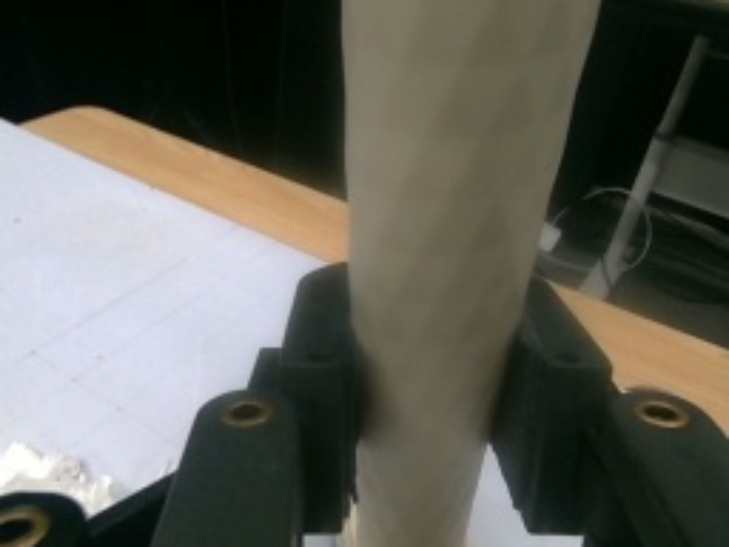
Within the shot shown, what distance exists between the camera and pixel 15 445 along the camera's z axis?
0.802 feet

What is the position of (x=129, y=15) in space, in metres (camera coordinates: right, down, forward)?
(-0.498, -0.545, 1.332)

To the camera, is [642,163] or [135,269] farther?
[642,163]

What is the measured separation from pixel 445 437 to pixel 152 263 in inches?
11.99

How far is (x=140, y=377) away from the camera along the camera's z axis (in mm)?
288

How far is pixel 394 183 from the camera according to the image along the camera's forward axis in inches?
2.67

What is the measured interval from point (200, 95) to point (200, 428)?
1476 millimetres

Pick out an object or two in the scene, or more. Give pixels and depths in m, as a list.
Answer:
- brush handle (451, 243): 0.070 m

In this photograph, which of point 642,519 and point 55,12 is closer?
point 642,519

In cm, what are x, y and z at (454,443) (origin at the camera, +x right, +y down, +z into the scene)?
(1.3, 2.5, 9.1)

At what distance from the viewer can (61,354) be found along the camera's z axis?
29.5 centimetres

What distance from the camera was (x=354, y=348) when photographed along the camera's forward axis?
0.09 metres

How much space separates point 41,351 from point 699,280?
172.5 cm

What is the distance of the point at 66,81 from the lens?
126.1 cm

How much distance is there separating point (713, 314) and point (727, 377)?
1374mm

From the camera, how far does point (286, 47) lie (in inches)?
53.71

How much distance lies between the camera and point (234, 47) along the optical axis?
137.2 centimetres

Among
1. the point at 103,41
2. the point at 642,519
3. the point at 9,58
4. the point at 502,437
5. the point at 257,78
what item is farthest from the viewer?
the point at 257,78
